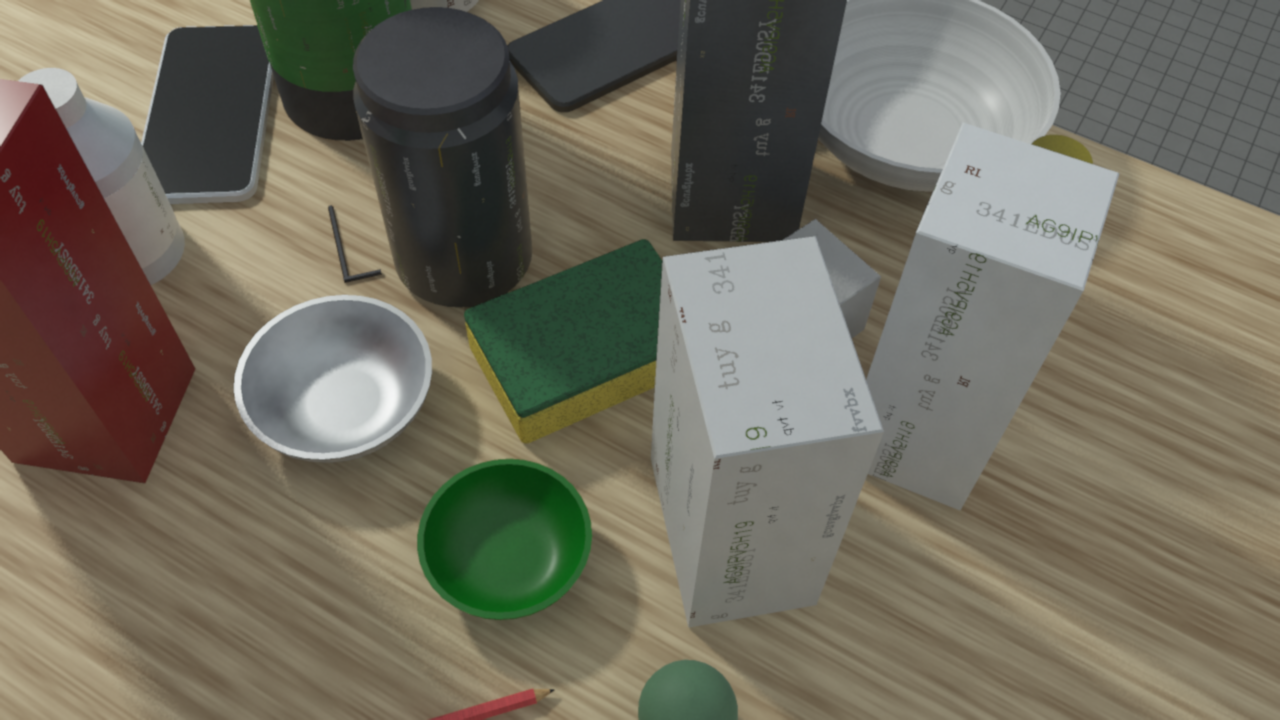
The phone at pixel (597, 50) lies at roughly 0.745 m from the camera.
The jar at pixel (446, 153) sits 0.536 m from the camera.
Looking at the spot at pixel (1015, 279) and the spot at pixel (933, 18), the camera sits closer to the spot at pixel (1015, 279).
